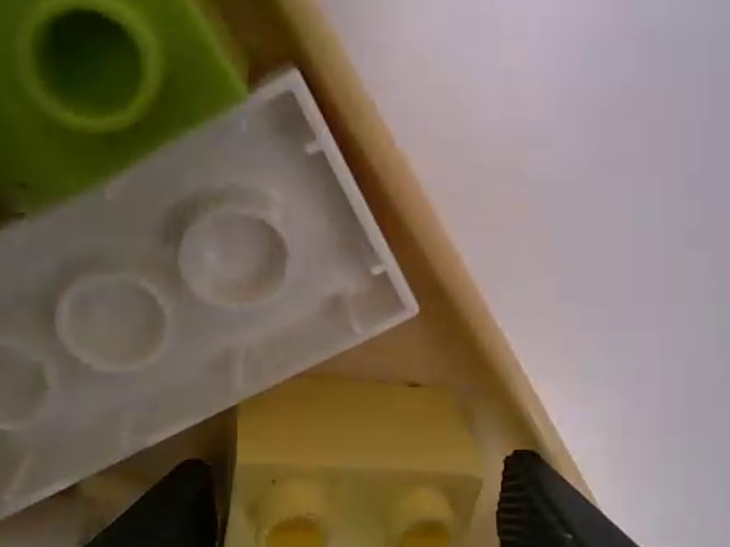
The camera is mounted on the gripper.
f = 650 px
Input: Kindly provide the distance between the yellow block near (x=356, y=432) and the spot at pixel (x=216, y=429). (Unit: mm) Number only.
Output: 22
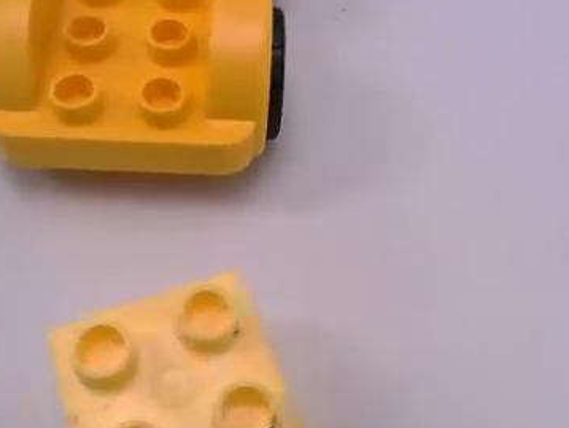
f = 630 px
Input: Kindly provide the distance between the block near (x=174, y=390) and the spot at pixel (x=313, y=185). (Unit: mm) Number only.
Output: 63
